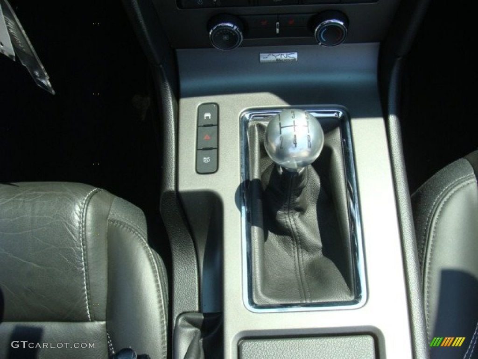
* **the black leather shift boot at (298,230) measured width:** 10.7 cm
* **the chrome shifter bezel at (352,215) width, estimated:** 12.9 cm
* **object length the black leather shift boot at (298,230):** 20.7 cm
* **the sync logo badge at (278,57) len:** 4.4 cm
